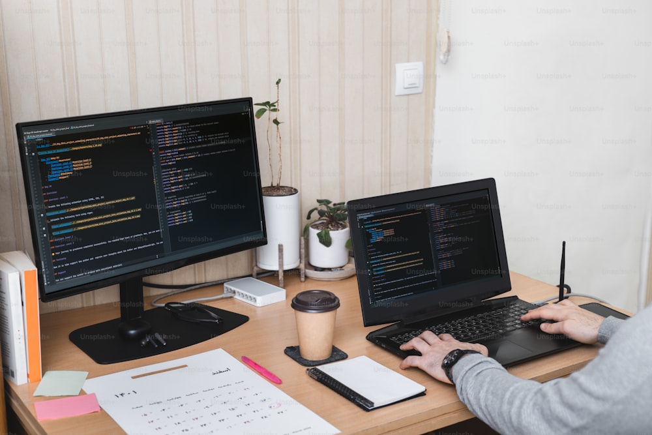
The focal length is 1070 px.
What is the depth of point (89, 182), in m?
2.04
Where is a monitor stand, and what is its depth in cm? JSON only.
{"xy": [145, 326], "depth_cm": 215.7}
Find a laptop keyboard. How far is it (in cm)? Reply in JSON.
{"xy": [476, 325], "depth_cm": 216.9}
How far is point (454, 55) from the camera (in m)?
2.70
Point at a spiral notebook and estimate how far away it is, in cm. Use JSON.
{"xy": [366, 382], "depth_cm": 194.4}
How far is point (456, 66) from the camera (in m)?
2.70
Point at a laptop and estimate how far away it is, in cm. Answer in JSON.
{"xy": [441, 270], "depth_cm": 224.1}
